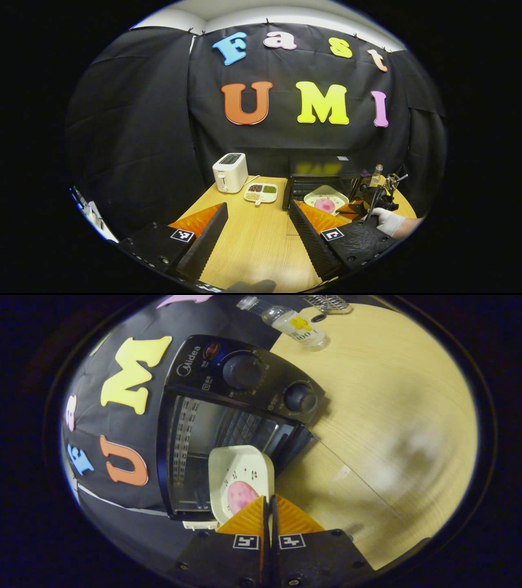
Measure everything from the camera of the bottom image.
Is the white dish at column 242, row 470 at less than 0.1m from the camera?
No.

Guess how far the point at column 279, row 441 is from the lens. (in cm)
Approximately 20.7cm.

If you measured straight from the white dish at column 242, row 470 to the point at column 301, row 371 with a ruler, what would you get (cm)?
Around 16.3cm, point to point.

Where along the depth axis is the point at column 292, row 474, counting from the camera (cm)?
Depth: 23.1cm.

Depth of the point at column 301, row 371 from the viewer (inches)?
That's 5.3in.

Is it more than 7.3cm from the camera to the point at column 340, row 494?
Yes.

